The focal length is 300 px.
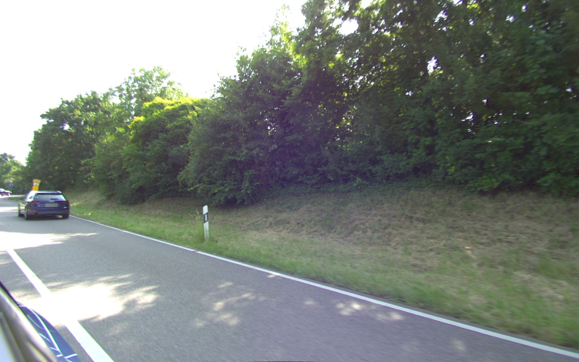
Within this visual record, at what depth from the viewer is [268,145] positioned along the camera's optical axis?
43.6ft

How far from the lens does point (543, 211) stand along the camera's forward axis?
6.87 m

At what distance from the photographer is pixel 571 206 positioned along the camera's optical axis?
22.0 ft

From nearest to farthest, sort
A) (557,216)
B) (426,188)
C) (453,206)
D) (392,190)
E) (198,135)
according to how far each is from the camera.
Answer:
(557,216) → (453,206) → (426,188) → (392,190) → (198,135)

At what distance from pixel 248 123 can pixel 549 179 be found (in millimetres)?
10499

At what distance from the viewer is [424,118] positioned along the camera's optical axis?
8.63 metres

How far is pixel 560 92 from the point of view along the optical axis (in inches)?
272

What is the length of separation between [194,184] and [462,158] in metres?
11.6

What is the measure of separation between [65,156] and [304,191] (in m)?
34.5

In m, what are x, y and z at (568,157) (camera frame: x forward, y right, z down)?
(6.85, 6.46, -0.51)

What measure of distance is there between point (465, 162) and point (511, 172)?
1070 mm

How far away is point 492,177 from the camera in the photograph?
797 cm

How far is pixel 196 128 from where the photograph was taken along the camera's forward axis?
1418 cm

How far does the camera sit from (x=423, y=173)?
9902mm

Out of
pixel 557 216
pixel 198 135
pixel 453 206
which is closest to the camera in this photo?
pixel 557 216

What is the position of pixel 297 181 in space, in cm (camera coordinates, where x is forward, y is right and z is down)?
(1364, 58, 7)

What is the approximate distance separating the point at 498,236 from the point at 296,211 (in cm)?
651

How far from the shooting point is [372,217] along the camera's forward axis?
927 centimetres

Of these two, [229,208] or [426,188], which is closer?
[426,188]

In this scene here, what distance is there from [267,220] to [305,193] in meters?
2.11

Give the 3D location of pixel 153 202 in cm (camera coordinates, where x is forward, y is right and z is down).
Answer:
(2040, -892, 147)

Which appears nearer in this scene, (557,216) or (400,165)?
(557,216)

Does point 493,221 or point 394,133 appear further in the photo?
point 394,133
